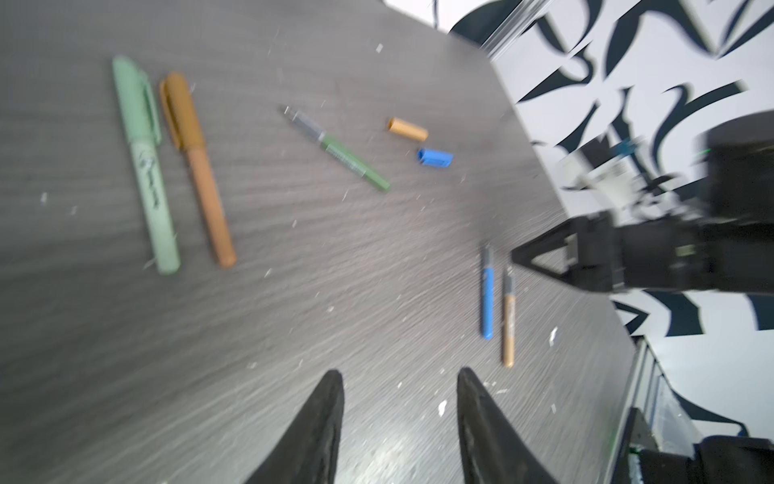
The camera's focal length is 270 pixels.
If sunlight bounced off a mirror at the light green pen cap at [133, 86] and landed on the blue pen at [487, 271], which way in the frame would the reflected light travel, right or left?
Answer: right
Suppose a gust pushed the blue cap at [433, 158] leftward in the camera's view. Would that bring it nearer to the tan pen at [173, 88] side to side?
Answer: yes
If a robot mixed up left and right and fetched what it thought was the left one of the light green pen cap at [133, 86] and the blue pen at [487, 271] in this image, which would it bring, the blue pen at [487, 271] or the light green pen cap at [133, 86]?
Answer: the blue pen
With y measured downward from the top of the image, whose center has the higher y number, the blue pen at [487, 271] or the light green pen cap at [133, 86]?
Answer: the blue pen
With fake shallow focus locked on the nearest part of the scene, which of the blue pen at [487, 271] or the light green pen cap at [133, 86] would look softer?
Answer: the blue pen
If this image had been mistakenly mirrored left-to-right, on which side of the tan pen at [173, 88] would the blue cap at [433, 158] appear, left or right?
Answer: left
